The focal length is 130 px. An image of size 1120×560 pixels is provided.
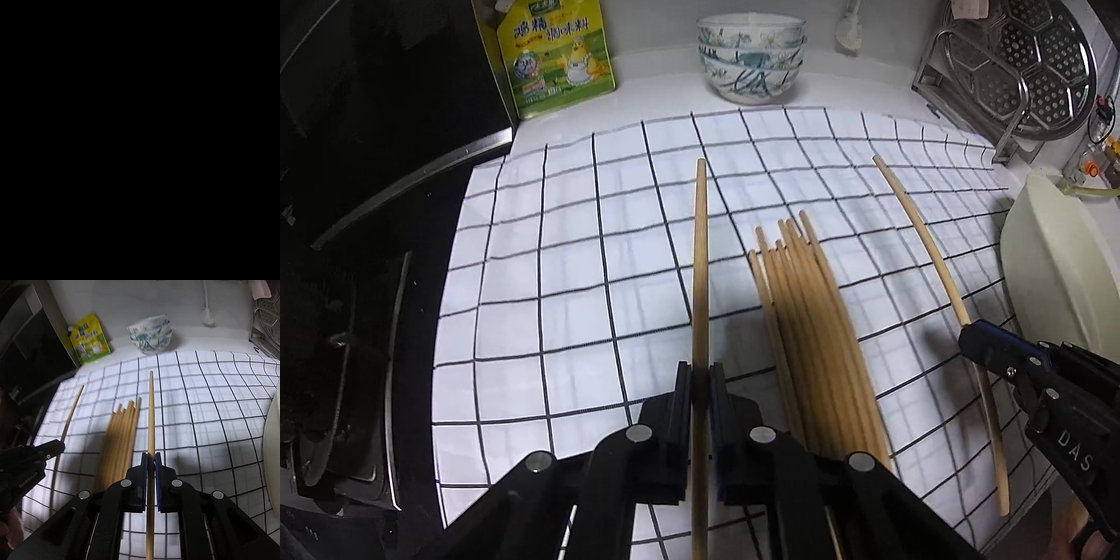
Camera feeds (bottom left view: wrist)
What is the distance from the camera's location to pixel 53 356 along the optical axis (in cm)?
36.2

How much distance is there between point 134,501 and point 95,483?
13.7 centimetres

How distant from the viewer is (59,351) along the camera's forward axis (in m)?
0.352

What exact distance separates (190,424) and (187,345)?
0.286 metres

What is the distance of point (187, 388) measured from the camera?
233 mm

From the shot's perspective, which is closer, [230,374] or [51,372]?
[230,374]

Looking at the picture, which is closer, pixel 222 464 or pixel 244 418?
pixel 222 464

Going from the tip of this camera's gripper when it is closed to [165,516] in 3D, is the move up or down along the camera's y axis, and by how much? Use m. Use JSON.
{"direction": "down", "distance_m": 0.074}

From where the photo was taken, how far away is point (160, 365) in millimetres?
284

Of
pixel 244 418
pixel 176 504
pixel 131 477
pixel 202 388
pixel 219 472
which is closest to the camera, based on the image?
pixel 176 504

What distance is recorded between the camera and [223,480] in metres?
0.131

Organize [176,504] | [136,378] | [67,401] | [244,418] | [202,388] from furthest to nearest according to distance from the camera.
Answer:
[67,401]
[136,378]
[202,388]
[244,418]
[176,504]

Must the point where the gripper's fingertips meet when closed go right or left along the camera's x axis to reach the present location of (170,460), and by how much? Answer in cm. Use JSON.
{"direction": "right", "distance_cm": 2.9}

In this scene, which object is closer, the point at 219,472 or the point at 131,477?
the point at 131,477

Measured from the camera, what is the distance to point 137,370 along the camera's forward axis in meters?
0.296

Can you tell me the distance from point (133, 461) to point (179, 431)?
0.080 meters

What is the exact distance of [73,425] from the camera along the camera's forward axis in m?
0.260

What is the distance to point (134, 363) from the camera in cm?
30.5

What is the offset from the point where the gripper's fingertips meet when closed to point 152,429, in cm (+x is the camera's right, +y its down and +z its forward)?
(0.2, -3.3, 1.3)

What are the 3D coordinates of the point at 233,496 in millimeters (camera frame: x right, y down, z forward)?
(117, 96, 114)

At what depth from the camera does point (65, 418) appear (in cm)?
28.1

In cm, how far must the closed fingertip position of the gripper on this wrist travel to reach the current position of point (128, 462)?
6.2

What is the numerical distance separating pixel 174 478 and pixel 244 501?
127 millimetres

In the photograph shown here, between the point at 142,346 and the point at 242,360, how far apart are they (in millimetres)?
256

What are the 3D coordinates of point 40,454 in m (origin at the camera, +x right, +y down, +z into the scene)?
(-0.121, 0.039, 0.122)

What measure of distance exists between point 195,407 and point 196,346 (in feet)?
0.801

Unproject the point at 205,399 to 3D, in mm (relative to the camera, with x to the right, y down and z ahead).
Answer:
(113, -36, 209)
